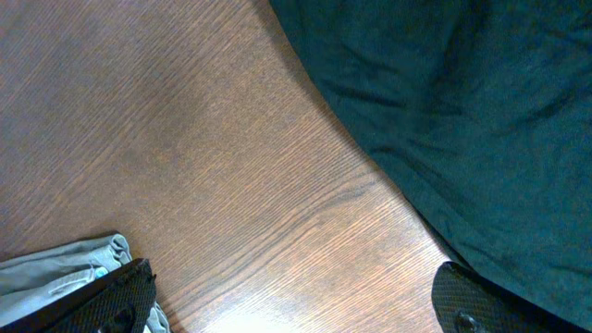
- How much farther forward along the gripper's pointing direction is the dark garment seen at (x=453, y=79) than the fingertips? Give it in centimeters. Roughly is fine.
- 17cm
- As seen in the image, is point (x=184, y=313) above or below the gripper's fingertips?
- below
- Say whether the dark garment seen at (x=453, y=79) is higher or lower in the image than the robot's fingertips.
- higher
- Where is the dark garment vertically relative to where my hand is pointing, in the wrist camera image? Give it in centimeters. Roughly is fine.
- 4cm up
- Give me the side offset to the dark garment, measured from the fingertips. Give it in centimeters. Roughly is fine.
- 13cm right
